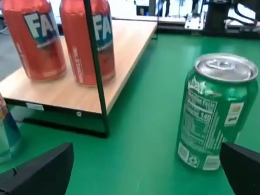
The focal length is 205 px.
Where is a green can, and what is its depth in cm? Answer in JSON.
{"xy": [216, 114], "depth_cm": 18.3}
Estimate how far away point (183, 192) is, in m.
0.23
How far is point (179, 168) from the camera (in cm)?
25.5
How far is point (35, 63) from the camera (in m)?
0.30
